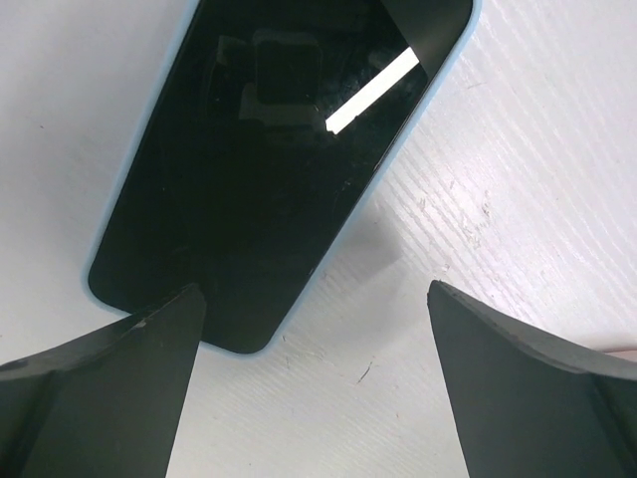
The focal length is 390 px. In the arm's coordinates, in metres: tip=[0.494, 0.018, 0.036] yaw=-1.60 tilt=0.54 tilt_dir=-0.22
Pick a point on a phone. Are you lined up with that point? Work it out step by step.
Phone: at (289, 100)
Spot straight below the gripper: (312, 274)
Offset right in the picture ~ -0.008 m
Offset up in the picture ~ 0.069 m
Picture right, in the arm's axes = (cos(yaw), sin(yaw)) = (cos(-1.60), sin(-1.60)) = (-0.029, -1.000)
Picture up, in the arm's axes = (-sin(yaw), cos(yaw)) = (1.000, -0.029)
Move = offset right * picture right + offset up * picture up = -0.008 * (-0.029, -1.000) + 0.069 * (1.000, -0.029) = (0.069, 0.006) m
Target = tip + move = (0.494, 0.018) + (0.069, 0.006) = (0.563, 0.024) m
Distance to move = sqrt(0.069**2 + 0.006**2) = 0.069 m
Lined up (within 0.02 m)? 0.069 >= 0.02, so no
